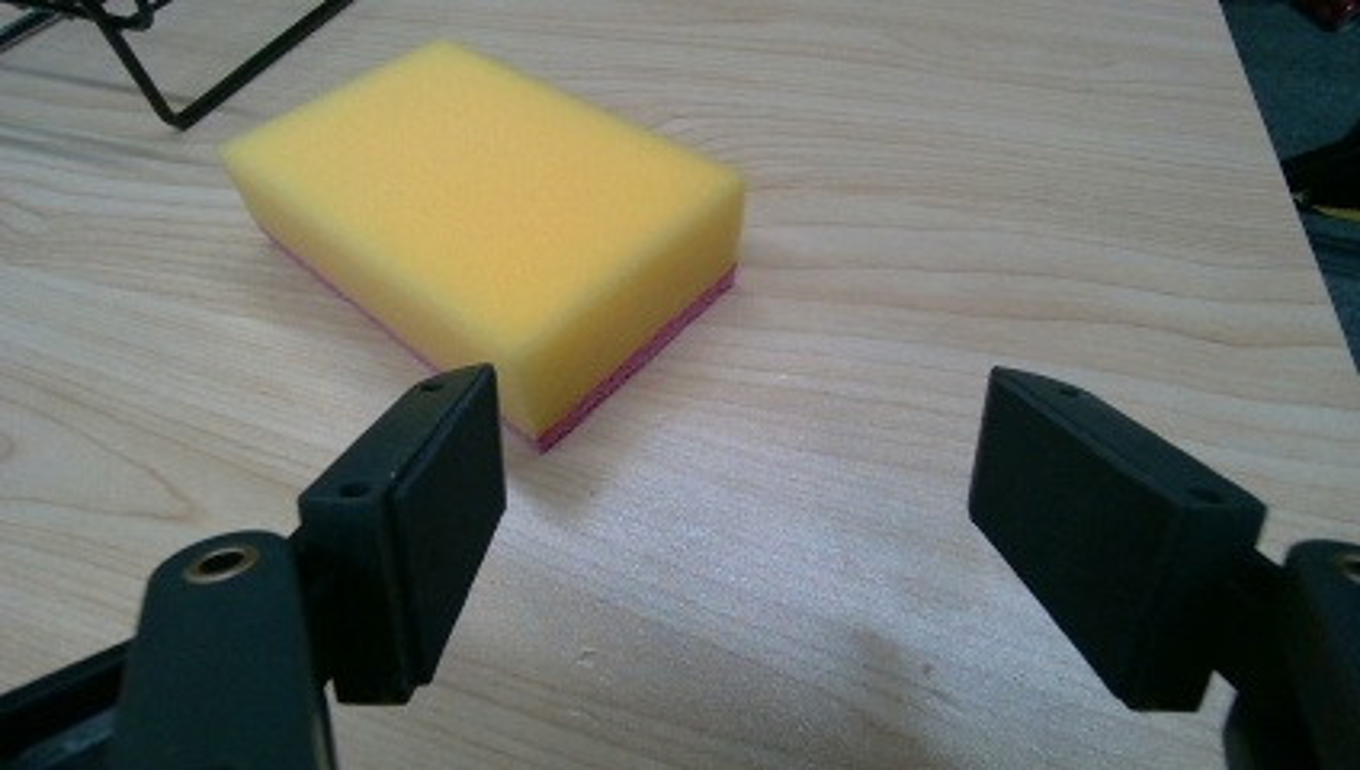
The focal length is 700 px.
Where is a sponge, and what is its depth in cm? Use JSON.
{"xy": [521, 229], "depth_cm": 14.5}
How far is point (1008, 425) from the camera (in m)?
0.090
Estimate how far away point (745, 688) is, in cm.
11.8
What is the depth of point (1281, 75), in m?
1.198
